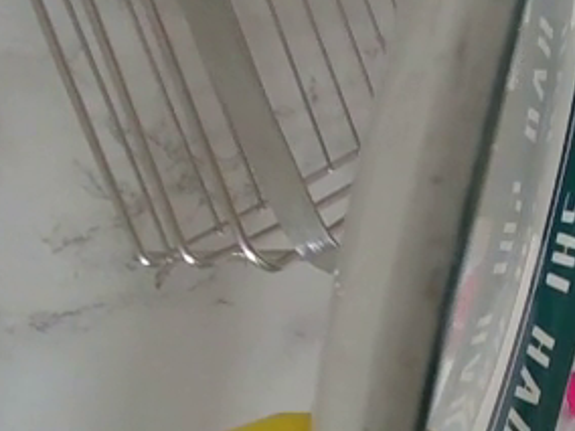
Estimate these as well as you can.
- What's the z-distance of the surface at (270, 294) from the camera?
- 36.4 cm.
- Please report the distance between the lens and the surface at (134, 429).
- 29.1 cm.
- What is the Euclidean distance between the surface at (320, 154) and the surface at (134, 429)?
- 18.3 cm.
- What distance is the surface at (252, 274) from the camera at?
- 35.7 cm.
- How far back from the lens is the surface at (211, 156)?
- 34.5 cm.
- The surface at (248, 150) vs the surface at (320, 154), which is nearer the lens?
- The surface at (248, 150).
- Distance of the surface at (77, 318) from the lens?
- 28.2 cm.
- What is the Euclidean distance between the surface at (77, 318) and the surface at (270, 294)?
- 10.5 cm.
